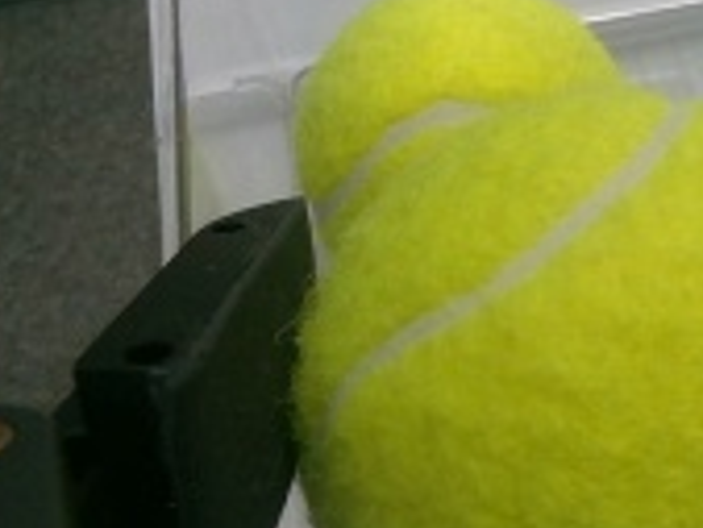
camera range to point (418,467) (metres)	0.082
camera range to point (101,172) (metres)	1.162
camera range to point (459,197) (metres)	0.087
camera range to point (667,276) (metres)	0.075
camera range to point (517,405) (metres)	0.077
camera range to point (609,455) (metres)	0.073
